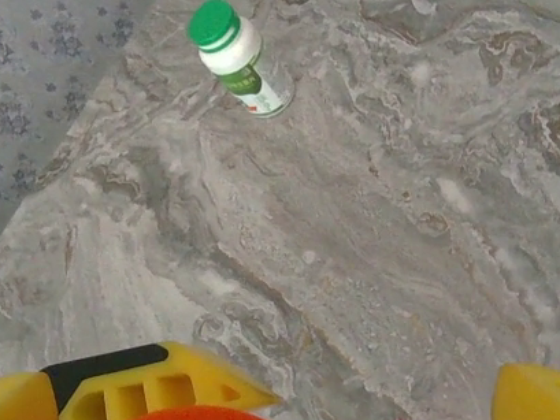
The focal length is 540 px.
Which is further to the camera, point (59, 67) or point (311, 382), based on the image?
point (59, 67)

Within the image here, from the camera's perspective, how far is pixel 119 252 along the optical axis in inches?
19.66

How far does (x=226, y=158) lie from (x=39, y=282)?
0.23m

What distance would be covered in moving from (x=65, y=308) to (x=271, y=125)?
0.26m

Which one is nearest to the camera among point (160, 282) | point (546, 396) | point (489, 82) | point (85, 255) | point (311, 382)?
point (546, 396)

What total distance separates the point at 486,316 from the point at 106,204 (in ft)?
1.21

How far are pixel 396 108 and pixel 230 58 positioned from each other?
0.448 feet

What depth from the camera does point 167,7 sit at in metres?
0.62

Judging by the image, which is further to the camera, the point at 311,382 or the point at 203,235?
the point at 203,235

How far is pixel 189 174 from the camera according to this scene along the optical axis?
0.50 meters

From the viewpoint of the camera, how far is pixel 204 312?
433mm

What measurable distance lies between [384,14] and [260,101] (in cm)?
13.5

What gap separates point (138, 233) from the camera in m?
0.50

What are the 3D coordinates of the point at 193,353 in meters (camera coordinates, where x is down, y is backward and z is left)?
(0.044, -0.164, 0.026)

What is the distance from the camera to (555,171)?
1.157 ft

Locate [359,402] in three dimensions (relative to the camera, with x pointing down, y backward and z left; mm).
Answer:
(126, -352, -51)

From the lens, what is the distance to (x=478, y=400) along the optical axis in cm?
32.2

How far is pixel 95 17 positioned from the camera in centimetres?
65.8

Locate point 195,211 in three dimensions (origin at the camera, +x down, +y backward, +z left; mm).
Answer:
(1, -477, 76)

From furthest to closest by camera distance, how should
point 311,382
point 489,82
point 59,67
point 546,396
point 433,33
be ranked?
point 59,67 > point 433,33 > point 489,82 > point 311,382 > point 546,396

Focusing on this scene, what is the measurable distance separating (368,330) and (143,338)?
195 mm

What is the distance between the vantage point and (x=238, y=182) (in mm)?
468

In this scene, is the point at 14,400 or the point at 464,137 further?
the point at 464,137
